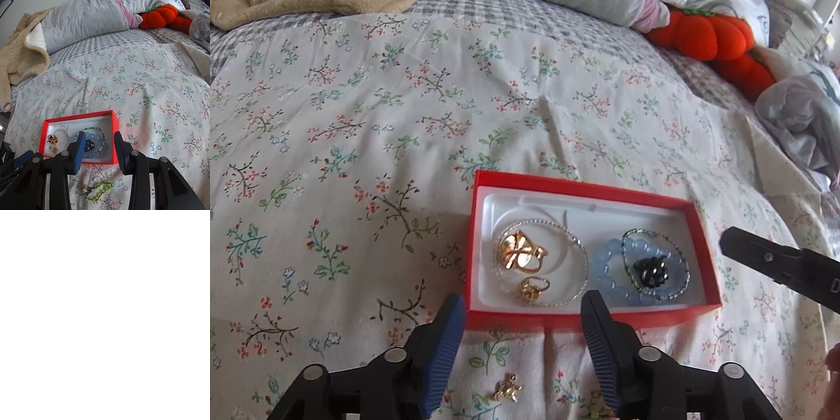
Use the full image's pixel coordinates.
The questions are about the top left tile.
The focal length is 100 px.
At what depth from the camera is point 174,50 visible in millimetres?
285

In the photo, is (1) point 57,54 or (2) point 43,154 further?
(1) point 57,54

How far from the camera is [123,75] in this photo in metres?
0.325

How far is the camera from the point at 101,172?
169 millimetres

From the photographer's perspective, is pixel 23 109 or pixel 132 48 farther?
pixel 23 109

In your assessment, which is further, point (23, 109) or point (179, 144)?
point (23, 109)

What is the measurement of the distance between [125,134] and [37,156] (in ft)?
0.581

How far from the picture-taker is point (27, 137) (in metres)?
0.277

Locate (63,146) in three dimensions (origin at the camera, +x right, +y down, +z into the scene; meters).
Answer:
(-0.091, 0.092, 0.193)

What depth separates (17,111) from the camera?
0.431 meters

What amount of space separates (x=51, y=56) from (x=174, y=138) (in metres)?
0.834

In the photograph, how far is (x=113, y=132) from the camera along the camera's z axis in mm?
155

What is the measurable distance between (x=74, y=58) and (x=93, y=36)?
32.7cm

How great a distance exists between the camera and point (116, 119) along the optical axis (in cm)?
19.7

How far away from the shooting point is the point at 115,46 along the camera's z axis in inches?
14.47

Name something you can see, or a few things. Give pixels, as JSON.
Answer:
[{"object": "grey pillow", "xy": [84, 21]}, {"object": "small silver ring", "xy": [97, 179]}, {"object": "green beaded bracelet", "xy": [98, 190]}, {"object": "beige fleece garment", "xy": [14, 61]}, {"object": "orange plush pumpkin", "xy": [159, 14]}]

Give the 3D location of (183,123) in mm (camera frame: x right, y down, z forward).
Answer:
(180, 40, 171)

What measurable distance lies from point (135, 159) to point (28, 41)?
87.9 centimetres
